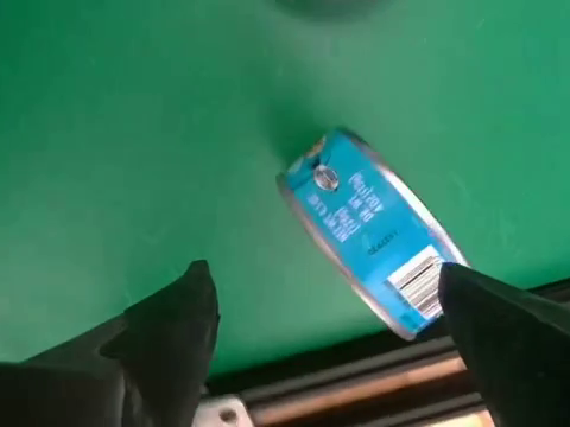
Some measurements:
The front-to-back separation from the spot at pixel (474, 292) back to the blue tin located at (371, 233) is 1.3in.
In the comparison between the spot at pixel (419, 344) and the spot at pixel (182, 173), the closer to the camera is the spot at pixel (182, 173).
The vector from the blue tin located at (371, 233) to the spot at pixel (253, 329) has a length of 4.7in.
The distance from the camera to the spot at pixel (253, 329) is 8.5in.
